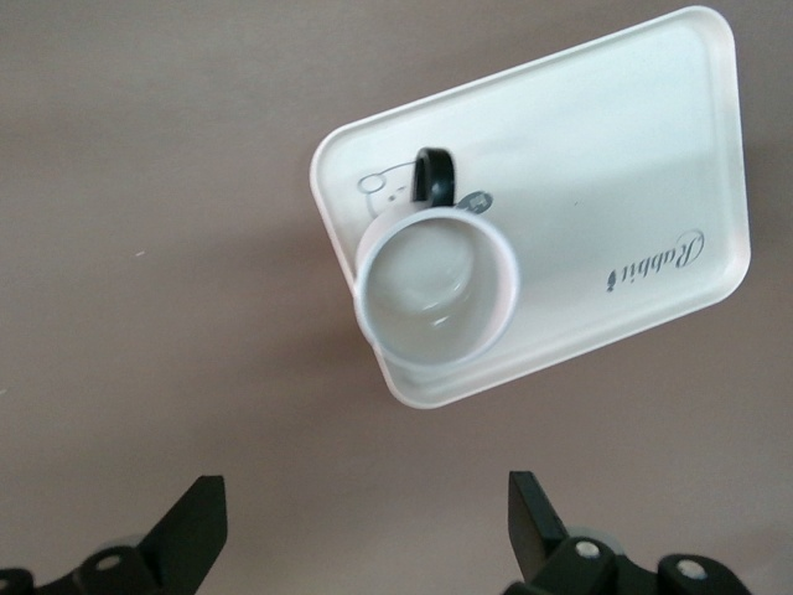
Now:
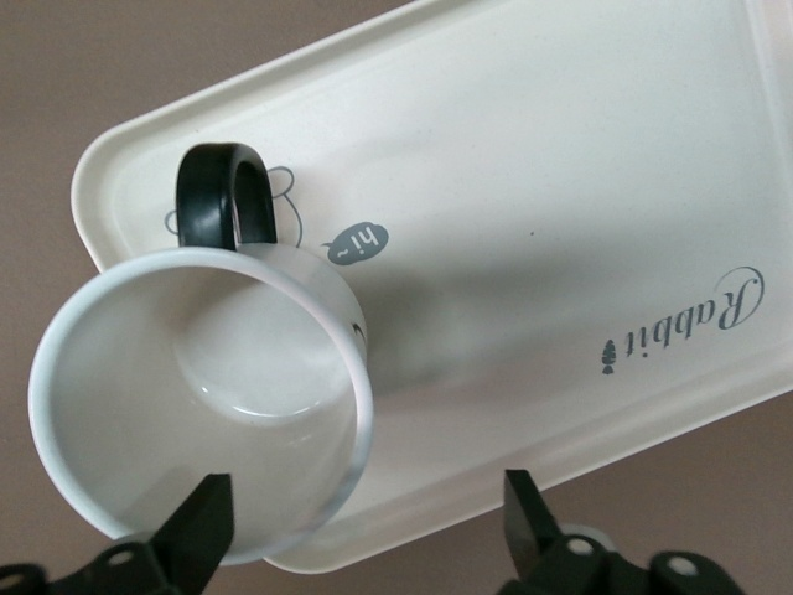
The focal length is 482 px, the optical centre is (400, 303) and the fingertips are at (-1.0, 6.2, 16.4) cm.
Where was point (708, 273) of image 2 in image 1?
[673, 232]
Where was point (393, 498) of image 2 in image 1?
[478, 363]
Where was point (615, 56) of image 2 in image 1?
[634, 99]
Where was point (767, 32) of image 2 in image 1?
[720, 90]
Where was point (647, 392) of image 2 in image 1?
[631, 303]
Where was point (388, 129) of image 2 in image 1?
[499, 135]
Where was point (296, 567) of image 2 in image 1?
[416, 402]
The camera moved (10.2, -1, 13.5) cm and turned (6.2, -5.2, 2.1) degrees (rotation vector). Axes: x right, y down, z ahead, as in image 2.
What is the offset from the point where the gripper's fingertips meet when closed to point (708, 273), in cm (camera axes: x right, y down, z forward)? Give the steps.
Same point in image 1: (673, 232)
Lens distortion: small, but the shift is too small to rely on once the turn is undone
Depth by eye ≈ 22.5 cm
Right of the camera = (x − centre x) × depth / focal length = (708 − 400) × 22.5 / 482 = 14.4 cm
Down from the camera = (y − centre y) × depth / focal length = (273 − 303) × 22.5 / 482 = -1.4 cm
Offset = (right, down, depth) − fingertips = (14.4, -1.4, 22.5) − (-1.0, 6.2, 16.4) = (15.4, -7.6, 6.1) cm
Between the fingers? no
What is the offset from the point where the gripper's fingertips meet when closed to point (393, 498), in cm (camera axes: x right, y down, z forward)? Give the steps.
Same point in image 1: (478, 363)
Lens distortion: small
Corrected for the turn = (478, 363) rotated by (-6.2, 5.2, -2.1) degrees = (529, 415)
Disparity in x = 529 − 393 = 136 px
Pixels from centre = 529 − 400 = 129 px
Depth = (focal length × move right − pixels from centre × move ahead) / disparity = (482 × 10.2 − 129 × 13.5) / 136 = (4916.4 − 1741.5) / 136 = 3174.9 / 136 = 23.3 cm
Right of the camera = (x − centre x) × depth / focal length = (393 − 400) × 23.3 / 482 = -0.3 cm
Down from the camera = (y − centre y) × depth / focal length = (498 − 303) × 23.3 / 482 = 9.4 cm
Offset = (right, down, depth) − fingertips = (-0.3, 9.4, 23.3) − (-1.0, 6.2, 16.4) = (0.7, 3.2, 6.9) cm
Between the fingers? no
